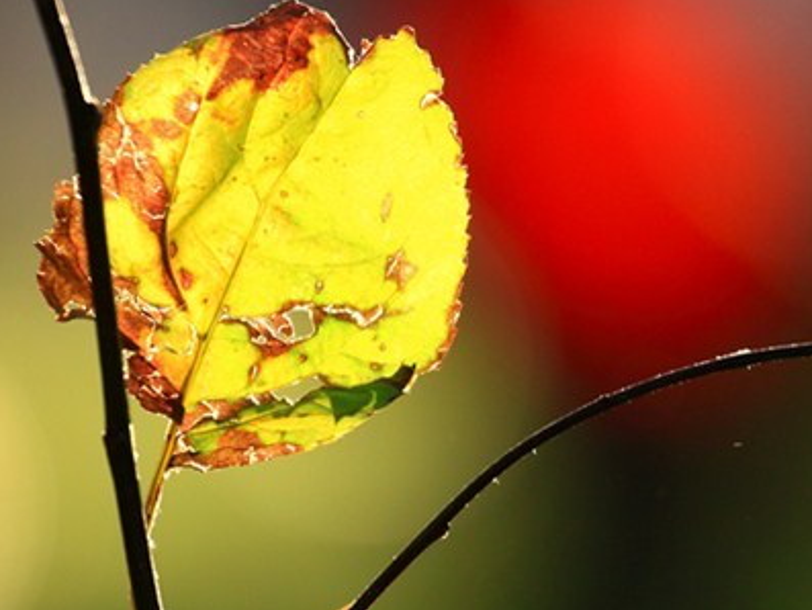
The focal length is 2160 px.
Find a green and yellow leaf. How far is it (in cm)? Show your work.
Position in the image: (273, 232)
Opposite edges: (207, 465), (330, 19)
Size in pixels = sqrt((330 - 207)**2 + (465 - 19)**2) = 463 px
Physical size ~ 6.6 cm
Distance = focal length * physical size / size in pixels = 2160 * 6.6 / 463 = 30.8 cm
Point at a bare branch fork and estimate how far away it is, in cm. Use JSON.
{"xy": [121, 447], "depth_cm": 26.0}
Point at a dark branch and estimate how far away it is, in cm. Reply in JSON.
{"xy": [97, 244], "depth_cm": 25.5}
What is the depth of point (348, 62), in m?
0.304
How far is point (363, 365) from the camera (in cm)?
31.2
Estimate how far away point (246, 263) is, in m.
0.311
